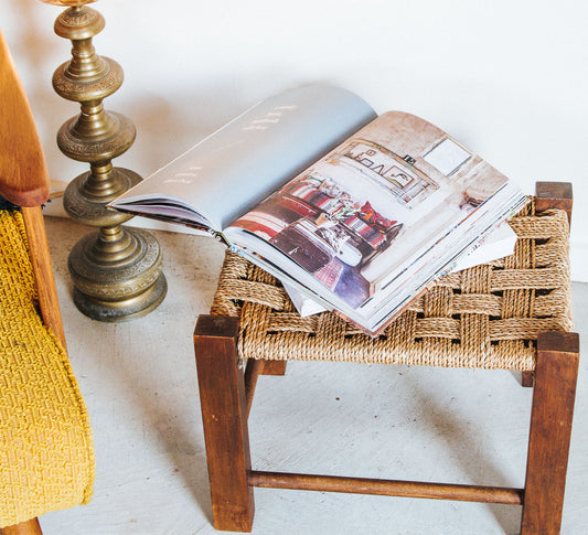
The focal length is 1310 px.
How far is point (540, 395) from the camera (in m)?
1.261
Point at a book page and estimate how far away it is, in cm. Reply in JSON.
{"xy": [375, 211], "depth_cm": 130.0}
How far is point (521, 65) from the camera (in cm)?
154.3
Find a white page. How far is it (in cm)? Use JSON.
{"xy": [255, 151], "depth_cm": 136.0}
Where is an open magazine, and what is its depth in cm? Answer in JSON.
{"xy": [334, 199], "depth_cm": 130.3}
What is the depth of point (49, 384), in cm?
118.9
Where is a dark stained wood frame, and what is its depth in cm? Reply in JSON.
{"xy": [241, 391], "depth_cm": 130.6}
